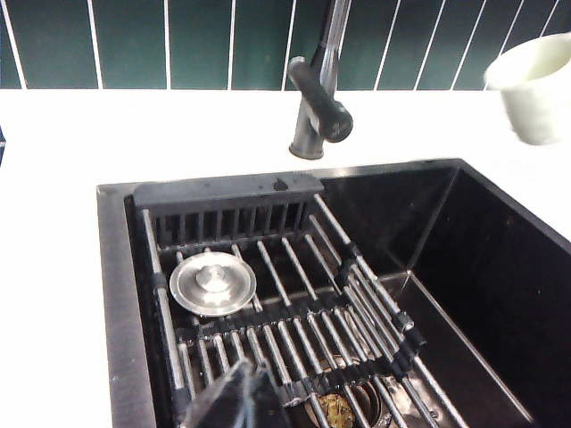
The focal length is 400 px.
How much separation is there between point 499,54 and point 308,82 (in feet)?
1.44

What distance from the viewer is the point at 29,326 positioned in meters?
0.28

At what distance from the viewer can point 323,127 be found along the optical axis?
0.45 meters

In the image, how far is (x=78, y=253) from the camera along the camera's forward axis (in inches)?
13.51

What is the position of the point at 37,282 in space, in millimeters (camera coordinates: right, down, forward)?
(-196, 52, 313)

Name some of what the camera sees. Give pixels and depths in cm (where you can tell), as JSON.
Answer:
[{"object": "mug", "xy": [537, 82]}, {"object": "faucet", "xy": [320, 107], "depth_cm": 43.7}, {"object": "round metal drain plug", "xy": [212, 282], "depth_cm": 40.4}]

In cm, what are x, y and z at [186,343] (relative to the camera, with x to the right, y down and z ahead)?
(-9.7, 11.6, 36.6)

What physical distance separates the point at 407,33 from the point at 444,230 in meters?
0.29

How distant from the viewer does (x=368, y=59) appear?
59.3 centimetres

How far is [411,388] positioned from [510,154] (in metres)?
0.46

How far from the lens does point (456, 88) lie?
0.69m

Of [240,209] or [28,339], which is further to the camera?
[240,209]

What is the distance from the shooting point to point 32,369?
25.8 centimetres

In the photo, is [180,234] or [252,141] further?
[252,141]

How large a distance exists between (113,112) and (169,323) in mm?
302

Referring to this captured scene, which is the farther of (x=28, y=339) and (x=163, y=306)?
(x=163, y=306)

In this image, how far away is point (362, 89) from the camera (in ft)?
2.04

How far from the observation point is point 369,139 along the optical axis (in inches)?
24.42
